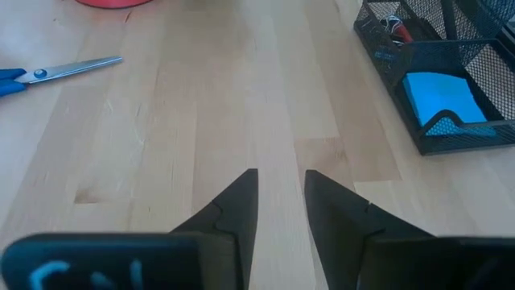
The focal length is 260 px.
A card covers exactly one half of the image, right or left. Which half must it be if the blue-handled scissors seen at (x=17, y=77) is showing?
Answer:
right
For a person standing where the camera is and facing the same way, which hand, right or left, is farther from the blue-handled scissors seen at (x=17, y=77)?
Answer:
right
